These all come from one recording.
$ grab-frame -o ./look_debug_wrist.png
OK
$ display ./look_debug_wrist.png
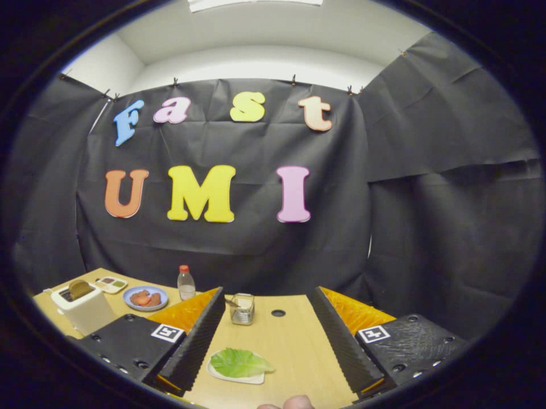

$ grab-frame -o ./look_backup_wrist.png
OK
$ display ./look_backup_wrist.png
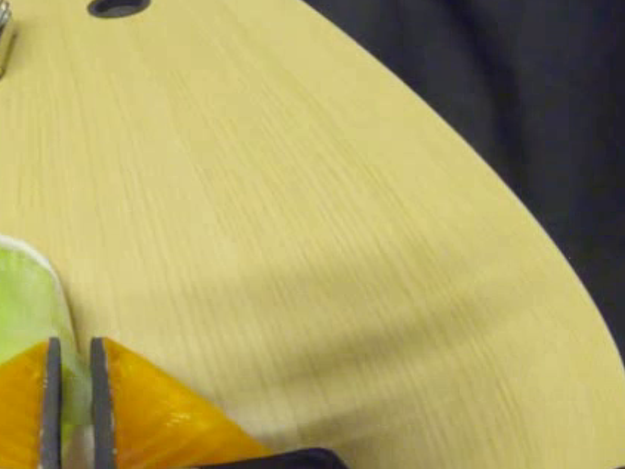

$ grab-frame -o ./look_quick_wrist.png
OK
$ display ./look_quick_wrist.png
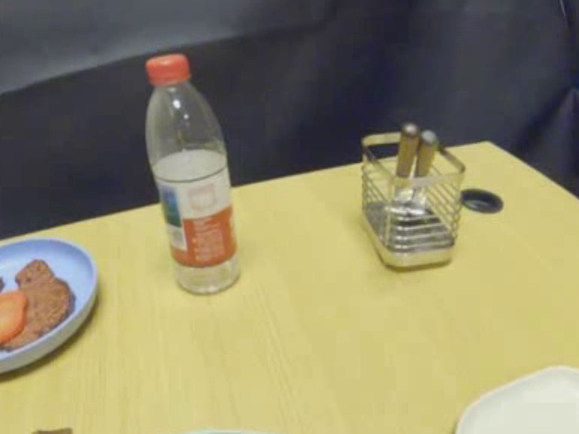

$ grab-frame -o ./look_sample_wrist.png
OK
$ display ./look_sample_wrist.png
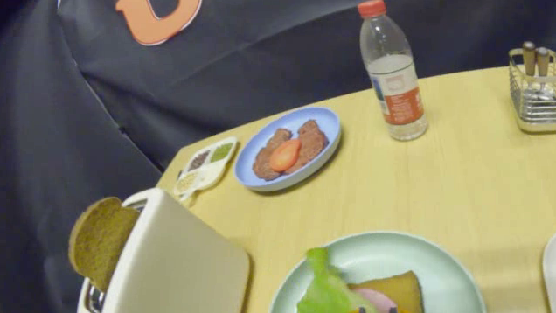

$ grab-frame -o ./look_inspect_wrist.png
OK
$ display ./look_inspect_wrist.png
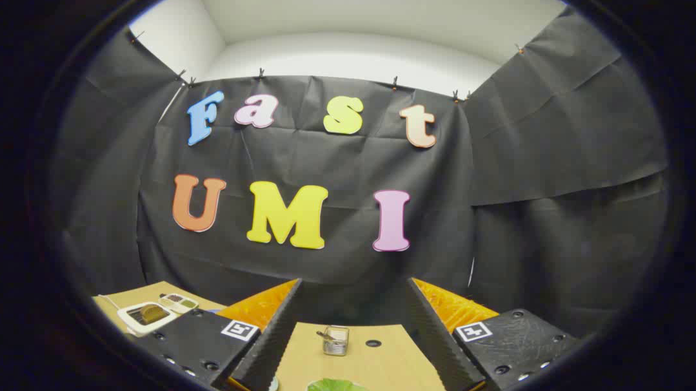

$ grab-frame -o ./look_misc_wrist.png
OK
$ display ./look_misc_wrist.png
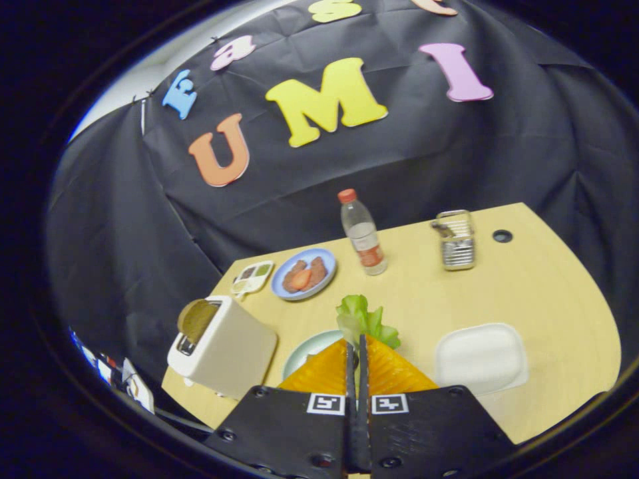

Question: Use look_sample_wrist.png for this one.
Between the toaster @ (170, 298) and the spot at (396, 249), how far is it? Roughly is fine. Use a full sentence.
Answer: Measured in 3D, the distance from the spot at (396, 249) to the toaster @ (170, 298) is 9 inches.

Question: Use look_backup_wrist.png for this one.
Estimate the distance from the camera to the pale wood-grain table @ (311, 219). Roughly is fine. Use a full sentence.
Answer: The image puts the pale wood-grain table @ (311, 219) at a depth of 9 inches.

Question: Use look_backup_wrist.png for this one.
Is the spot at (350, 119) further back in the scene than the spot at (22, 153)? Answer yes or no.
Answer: Yes.

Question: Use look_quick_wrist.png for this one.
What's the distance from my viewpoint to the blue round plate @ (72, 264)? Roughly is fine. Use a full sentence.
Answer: The blue round plate @ (72, 264) lies at roughly 18 inches from the camera.

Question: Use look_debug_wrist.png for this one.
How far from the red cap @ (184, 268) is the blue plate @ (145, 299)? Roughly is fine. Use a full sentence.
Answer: In the real scene, the blue plate @ (145, 299) and the red cap @ (184, 268) are separated by 12 inches, point to point.

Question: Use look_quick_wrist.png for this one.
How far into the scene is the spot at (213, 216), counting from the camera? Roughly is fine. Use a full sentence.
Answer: The camera's distance to the spot at (213, 216) comes out to 16 inches.

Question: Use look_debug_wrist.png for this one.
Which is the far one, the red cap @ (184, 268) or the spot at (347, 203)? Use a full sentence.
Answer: Comparing the spot at (347, 203) and the red cap @ (184, 268), the more distant object is the spot at (347, 203).

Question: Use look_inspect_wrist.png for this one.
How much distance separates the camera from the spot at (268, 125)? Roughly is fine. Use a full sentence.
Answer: Seen from the camera, the spot at (268, 125) lies at a depth of 37 inches.

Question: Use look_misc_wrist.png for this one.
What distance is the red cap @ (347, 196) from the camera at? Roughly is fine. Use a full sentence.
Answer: The distance from the camera to the red cap @ (347, 196) is 16 inches.

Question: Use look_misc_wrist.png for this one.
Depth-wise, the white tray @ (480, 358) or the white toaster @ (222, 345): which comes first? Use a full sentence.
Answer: Looking at the white tray @ (480, 358) and the white toaster @ (222, 345), what sits nearer the lens is the white tray.

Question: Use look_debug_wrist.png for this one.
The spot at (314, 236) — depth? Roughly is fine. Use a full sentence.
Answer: The image puts the spot at (314, 236) at a depth of 36 inches.

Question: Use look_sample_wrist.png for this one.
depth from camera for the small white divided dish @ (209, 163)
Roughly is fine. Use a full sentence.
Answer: From the lens, the small white divided dish @ (209, 163) is about 25 inches away.

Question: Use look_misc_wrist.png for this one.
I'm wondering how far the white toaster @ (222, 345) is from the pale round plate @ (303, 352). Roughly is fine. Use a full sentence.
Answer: The pale round plate @ (303, 352) and the white toaster @ (222, 345) sit about 6 inches from each other.

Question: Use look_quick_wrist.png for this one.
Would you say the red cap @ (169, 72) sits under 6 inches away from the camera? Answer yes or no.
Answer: No.

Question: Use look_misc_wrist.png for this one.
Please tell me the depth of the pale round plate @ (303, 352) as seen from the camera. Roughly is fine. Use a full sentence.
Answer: From the lens, the pale round plate @ (303, 352) is about 14 inches away.

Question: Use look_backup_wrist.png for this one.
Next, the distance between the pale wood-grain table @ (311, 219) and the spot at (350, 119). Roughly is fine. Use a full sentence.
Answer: The estimated distance from the spot at (350, 119) to the pale wood-grain table @ (311, 219) is 3 inches.

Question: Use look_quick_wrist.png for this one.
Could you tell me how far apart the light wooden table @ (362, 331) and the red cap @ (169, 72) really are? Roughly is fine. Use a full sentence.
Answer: The estimated distance from the red cap @ (169, 72) to the light wooden table @ (362, 331) is 11 inches.

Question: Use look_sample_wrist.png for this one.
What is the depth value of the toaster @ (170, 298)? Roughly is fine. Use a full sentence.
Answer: In camera coordinates, the toaster @ (170, 298) has a depth of 9 inches.

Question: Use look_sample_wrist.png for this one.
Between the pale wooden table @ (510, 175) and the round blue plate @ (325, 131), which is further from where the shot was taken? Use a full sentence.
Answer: As for the round blue plate @ (325, 131) and the pale wooden table @ (510, 175), the farther away is the round blue plate.

